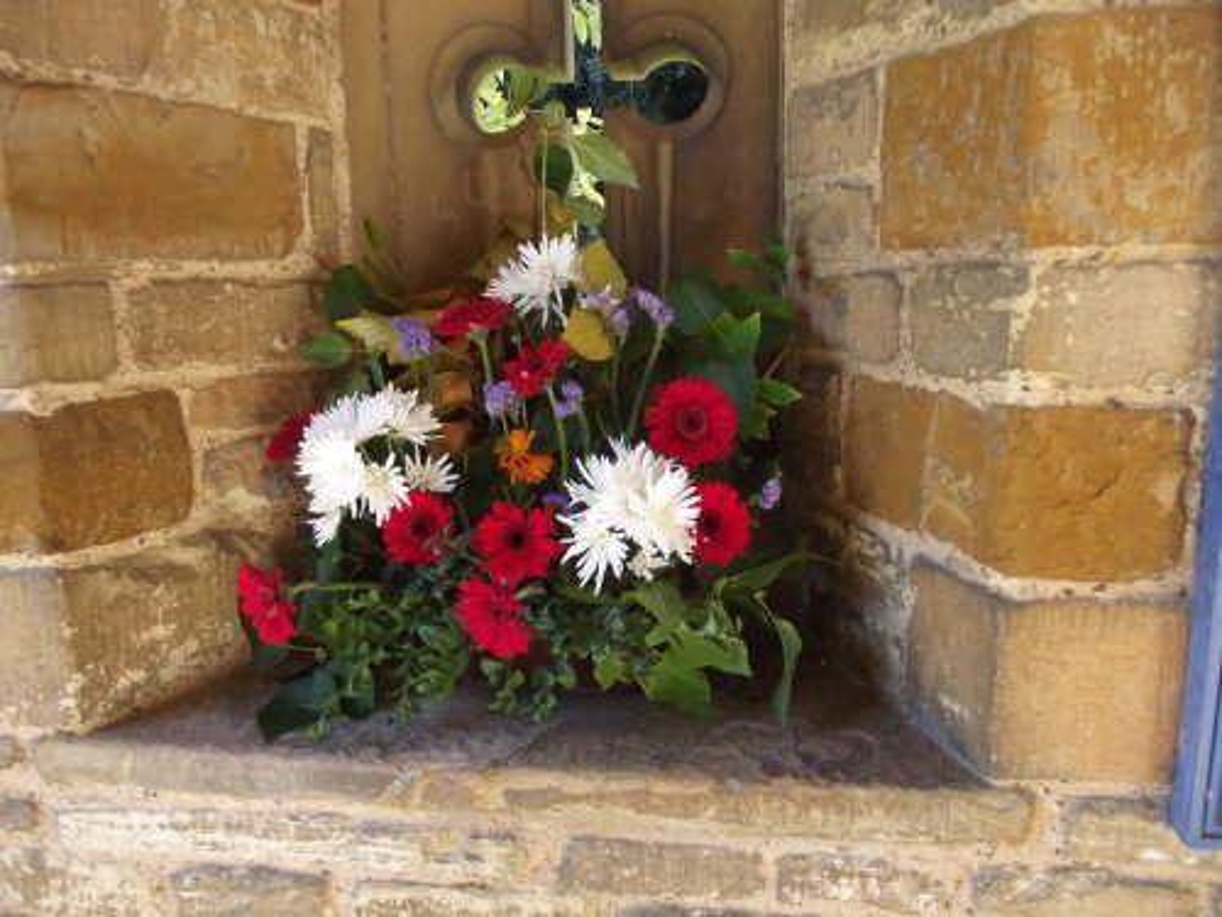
Depth to the flower arrangement, please. [cm]

103.8 centimeters

Depth of the red gerbera daisy near (x=692, y=421) from the viewer in cm?

100.3 centimeters

Estimate depth: the white chrysanthemum near (x=629, y=512). [cm]

97.5 centimeters

